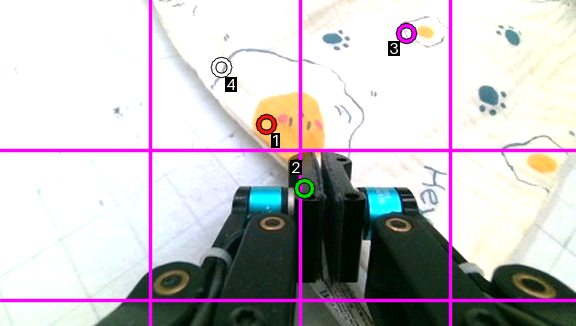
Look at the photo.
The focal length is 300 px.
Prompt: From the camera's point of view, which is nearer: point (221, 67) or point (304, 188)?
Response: Point (304, 188)

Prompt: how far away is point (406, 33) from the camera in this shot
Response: 6.7 inches

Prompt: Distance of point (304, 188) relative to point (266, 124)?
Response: 2.2 inches

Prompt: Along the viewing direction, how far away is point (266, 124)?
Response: 5.1 inches

